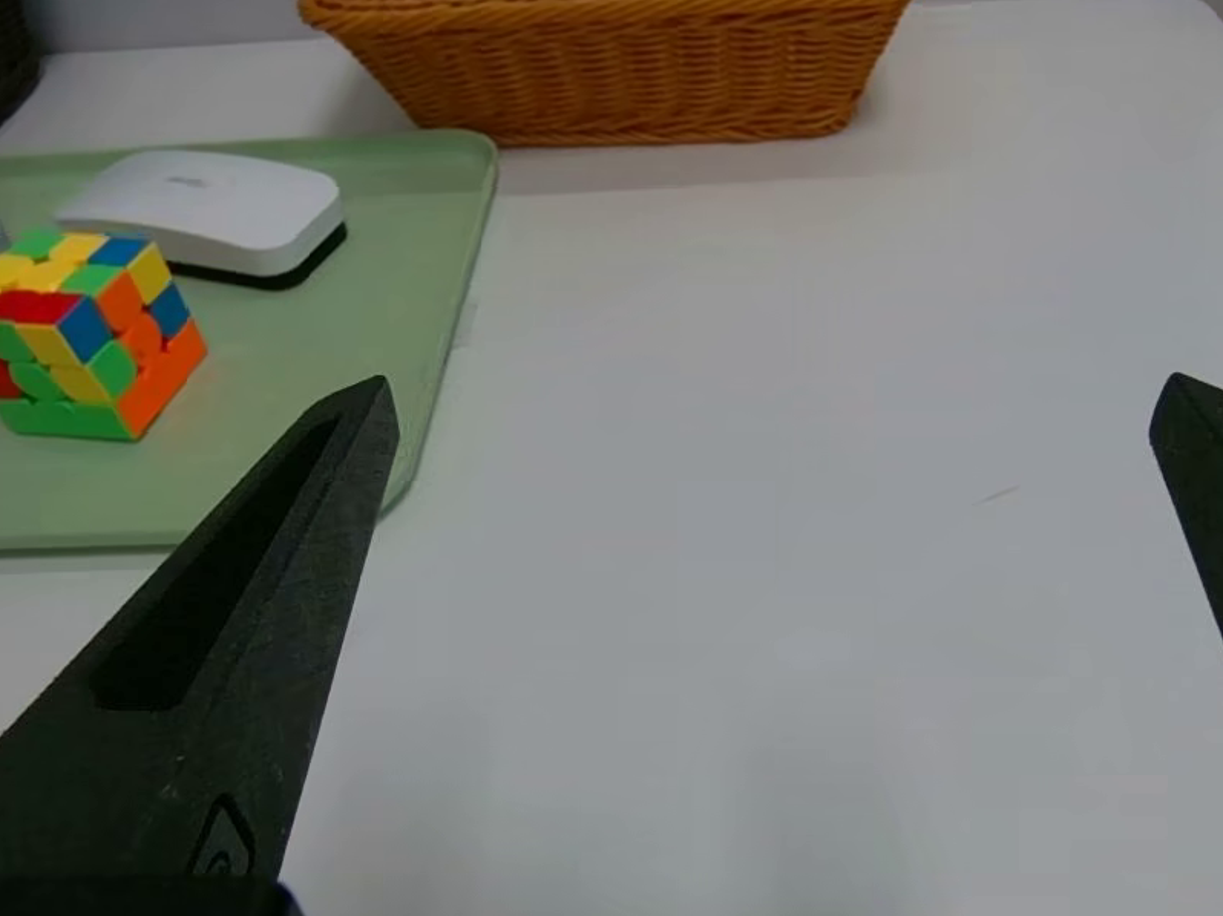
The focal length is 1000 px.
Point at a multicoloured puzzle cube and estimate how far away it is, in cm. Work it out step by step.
Position in the image: (68, 327)
Opposite edges: (14, 244), (147, 427)
Size in the image = √((147 - 14)² + (427 - 244)²) = 226 px
Actual size ≈ 8.2 cm
Depth = focal length × actual size / size in the image = 1000 × 8.2 / 226 = 36.3 cm
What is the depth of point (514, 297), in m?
0.43
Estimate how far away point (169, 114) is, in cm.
57.5
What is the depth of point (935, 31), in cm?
58.6
